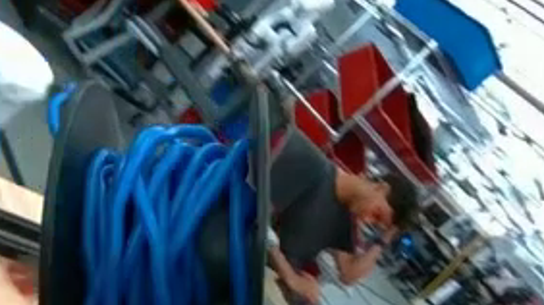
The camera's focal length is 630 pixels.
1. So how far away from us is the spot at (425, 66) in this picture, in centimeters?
About 350.3 cm.
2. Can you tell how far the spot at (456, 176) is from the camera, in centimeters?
It's about 504.3 cm away.
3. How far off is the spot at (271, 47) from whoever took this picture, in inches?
145.7 in, roughly.
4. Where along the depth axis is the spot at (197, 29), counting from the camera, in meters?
Estimated at 4.221 m.
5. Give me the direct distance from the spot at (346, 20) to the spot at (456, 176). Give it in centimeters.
Estimated: 185.0 cm.
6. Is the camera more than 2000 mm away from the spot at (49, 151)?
Yes.
